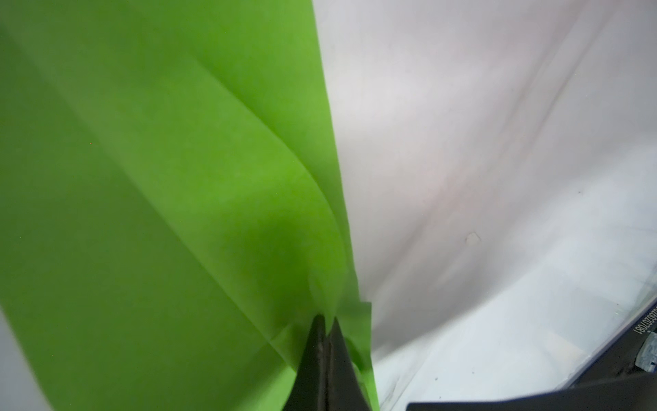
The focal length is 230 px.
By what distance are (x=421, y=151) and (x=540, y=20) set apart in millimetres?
80

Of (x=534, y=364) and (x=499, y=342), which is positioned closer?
(x=499, y=342)

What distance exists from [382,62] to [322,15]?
0.080 ft

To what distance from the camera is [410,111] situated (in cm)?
8.8

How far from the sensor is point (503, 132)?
108 mm

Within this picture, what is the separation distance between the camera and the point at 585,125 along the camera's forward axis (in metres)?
0.131

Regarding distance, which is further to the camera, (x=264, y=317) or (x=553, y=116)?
(x=553, y=116)

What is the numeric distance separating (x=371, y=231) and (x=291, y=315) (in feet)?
0.147

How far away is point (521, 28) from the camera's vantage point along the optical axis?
0.325 feet

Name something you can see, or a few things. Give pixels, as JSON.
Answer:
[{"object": "green paper", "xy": [160, 195]}]

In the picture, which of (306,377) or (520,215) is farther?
(520,215)

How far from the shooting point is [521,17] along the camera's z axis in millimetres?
98

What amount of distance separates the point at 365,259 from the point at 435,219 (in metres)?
0.038

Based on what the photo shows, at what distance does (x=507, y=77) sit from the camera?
102 mm

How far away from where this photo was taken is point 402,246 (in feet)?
0.340

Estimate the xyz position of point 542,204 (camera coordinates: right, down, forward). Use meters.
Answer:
(0.125, 0.003, 0.132)

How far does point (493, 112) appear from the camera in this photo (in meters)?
0.103

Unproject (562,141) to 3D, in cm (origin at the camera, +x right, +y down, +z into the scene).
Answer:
(13.1, -3.0, 12.6)
